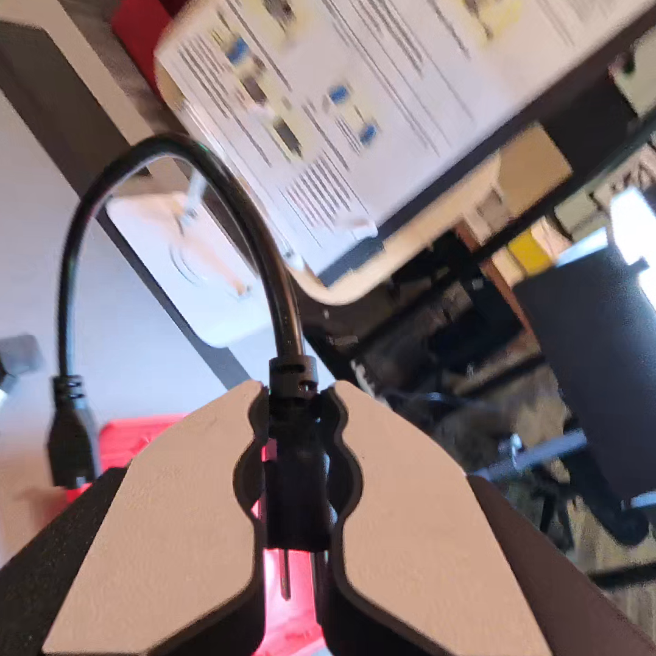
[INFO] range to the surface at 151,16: 215.1 cm
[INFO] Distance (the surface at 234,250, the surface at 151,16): 184.7 cm
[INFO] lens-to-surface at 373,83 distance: 53.7 cm
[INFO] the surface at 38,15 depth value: 76.1 cm
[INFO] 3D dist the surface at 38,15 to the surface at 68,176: 30.2 cm
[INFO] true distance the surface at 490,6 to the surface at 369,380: 158.9 cm
